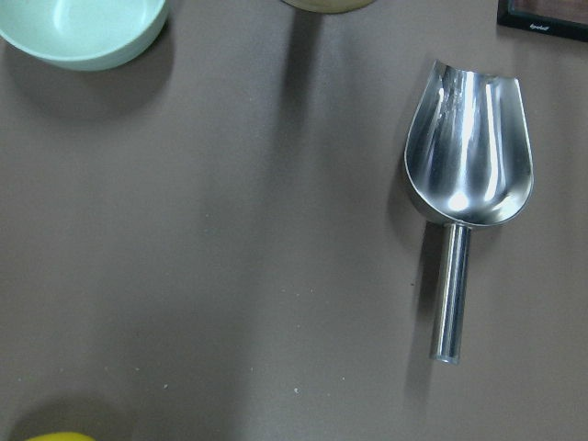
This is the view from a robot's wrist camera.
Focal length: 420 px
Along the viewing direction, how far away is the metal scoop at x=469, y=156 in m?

0.330 meters

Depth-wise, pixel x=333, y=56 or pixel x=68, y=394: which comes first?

pixel x=68, y=394

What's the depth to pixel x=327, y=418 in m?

0.320 meters

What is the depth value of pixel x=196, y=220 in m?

0.334 meters

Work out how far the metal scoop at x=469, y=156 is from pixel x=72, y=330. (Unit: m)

0.330 meters

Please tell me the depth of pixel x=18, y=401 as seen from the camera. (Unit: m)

0.309 meters

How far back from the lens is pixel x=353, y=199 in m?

0.344 meters

